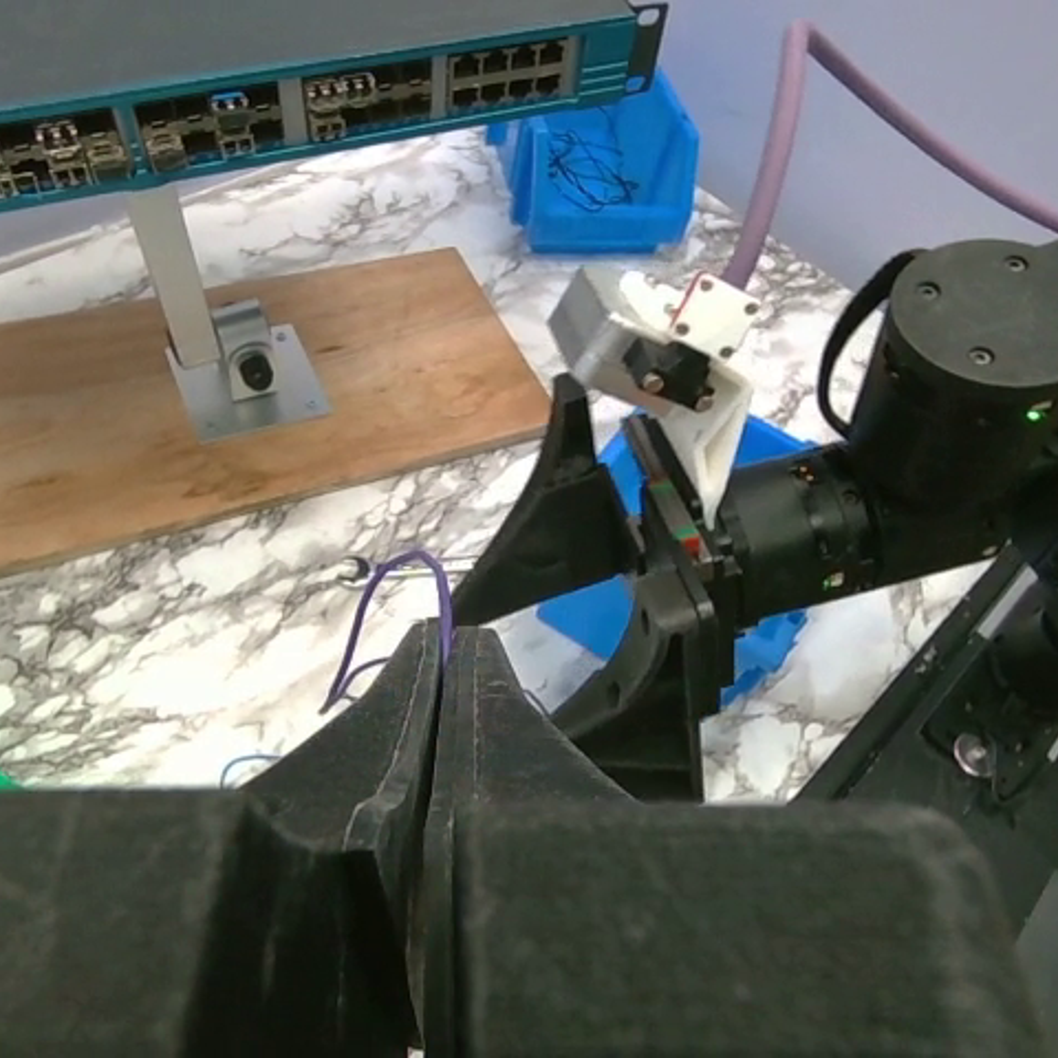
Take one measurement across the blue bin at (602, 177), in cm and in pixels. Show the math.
True size ≈ 17.6 cm
Opposite edges: (511, 208), (698, 149)
Apparent size = sqrt((698 - 511)^2 + (208 - 149)^2) = 196 px
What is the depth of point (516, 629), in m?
0.580
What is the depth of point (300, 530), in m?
0.599
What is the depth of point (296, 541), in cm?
59.4
